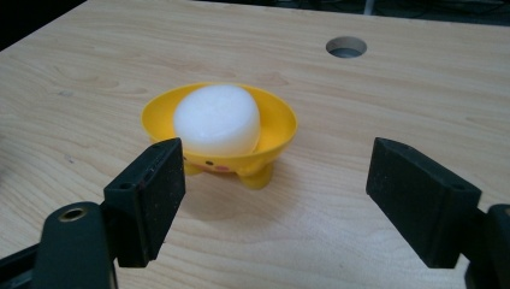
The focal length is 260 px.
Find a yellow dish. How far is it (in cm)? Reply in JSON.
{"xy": [250, 165], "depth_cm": 18.2}
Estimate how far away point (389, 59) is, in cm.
30.5
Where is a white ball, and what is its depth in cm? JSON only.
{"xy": [217, 117], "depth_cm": 18.3}
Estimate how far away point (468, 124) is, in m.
0.23
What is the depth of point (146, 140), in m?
0.27
